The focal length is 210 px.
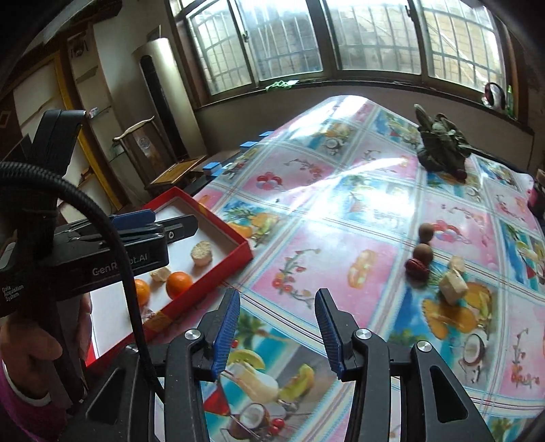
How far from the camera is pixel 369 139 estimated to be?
387 millimetres

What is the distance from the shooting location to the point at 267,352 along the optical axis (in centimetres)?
17.1

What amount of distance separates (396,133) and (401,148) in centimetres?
5.7

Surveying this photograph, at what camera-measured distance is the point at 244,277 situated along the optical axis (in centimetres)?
23.8

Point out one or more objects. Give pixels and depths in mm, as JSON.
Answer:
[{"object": "dark leafy plant", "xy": [441, 143], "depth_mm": 281}, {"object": "red date", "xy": [417, 267], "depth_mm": 177}]

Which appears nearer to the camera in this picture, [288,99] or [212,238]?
[212,238]

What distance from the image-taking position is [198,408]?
44mm

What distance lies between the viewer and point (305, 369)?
0.152 m

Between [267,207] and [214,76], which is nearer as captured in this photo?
[267,207]

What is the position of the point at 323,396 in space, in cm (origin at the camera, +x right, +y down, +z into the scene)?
(3.9, 12.4, 13.1)

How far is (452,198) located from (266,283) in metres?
0.321

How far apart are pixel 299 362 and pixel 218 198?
11.97 inches

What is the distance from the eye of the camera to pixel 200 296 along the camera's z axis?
8.68 inches

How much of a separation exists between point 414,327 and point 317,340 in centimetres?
9.3

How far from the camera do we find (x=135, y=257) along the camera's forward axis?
0.301 feet

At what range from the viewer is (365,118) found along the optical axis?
41.3cm

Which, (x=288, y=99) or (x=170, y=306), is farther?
(x=288, y=99)

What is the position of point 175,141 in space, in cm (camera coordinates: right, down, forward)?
(-89.7, -91.4, 159.7)
